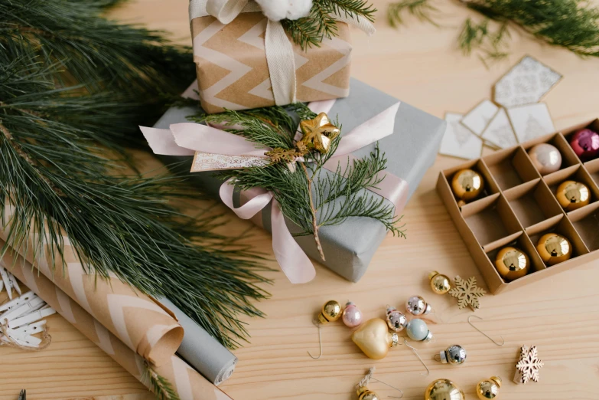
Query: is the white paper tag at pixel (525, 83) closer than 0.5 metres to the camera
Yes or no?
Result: no
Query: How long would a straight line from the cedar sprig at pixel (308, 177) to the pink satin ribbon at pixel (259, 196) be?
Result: 0.055 metres
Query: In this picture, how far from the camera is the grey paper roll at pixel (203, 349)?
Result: 0.746 metres
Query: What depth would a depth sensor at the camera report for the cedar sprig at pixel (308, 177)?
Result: 0.761 metres
